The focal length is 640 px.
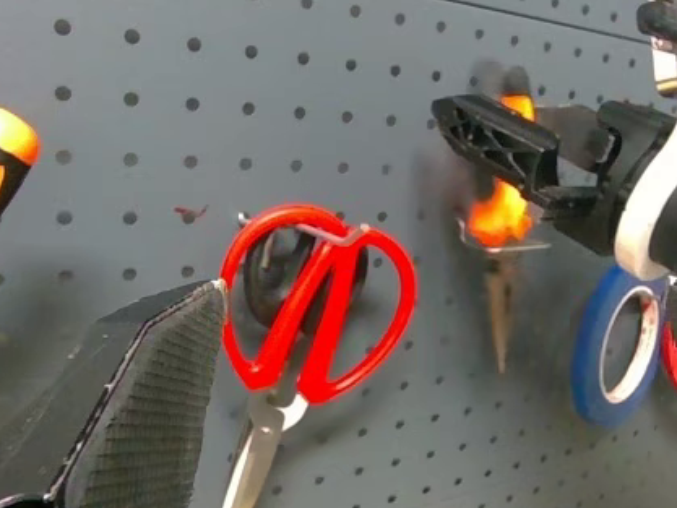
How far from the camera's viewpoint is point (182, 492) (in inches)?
3.51

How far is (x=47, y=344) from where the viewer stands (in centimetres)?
26.2

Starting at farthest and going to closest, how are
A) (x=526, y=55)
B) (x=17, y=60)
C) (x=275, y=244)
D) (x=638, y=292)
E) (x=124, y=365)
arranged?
(x=638, y=292), (x=526, y=55), (x=275, y=244), (x=17, y=60), (x=124, y=365)

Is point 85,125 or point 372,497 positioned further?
point 372,497

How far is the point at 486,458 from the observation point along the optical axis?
0.398 m

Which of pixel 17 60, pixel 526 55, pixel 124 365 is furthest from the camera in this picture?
pixel 526 55

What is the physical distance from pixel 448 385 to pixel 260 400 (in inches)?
5.01

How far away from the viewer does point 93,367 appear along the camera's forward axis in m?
0.074

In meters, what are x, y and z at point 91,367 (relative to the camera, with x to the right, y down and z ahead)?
(-0.028, 0.013, 0.074)

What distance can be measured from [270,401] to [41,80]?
0.522ft

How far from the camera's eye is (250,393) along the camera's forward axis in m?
0.288

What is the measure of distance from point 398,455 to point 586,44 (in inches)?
10.31

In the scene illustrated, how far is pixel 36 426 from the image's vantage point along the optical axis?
0.220 feet

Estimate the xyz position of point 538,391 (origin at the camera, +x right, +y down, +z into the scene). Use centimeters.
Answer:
(12.8, 8.9, 40.2)

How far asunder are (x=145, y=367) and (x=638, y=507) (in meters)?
0.516

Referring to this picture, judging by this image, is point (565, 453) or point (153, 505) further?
point (565, 453)

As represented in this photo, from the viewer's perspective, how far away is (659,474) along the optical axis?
0.485 m

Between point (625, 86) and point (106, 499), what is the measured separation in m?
0.393

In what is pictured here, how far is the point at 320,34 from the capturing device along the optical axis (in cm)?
28.3

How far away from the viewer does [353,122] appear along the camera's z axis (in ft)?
0.983

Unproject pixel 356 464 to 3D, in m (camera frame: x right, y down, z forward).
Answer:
(0.010, 0.117, 0.354)

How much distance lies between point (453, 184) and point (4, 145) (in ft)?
0.712

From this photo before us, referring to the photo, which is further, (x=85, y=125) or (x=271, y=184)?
(x=271, y=184)
